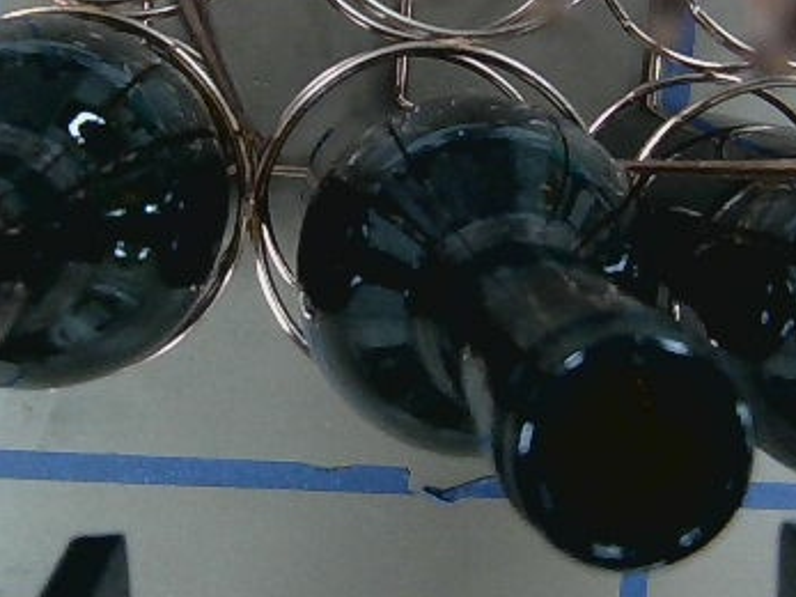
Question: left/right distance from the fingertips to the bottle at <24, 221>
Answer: 5.7 centimetres to the left or so.

